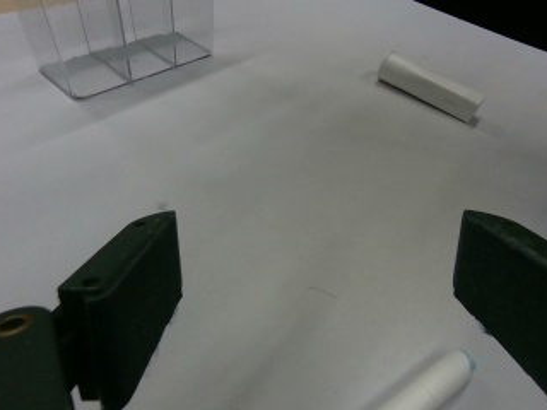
The picture puts the organizer at (x=118, y=46) at a depth of 26.0cm.
The picture puts the spot at pixel (x=149, y=236) at a depth of 8.5cm.
The picture puts the spot at pixel (x=373, y=120) at a depth of 29.0cm.
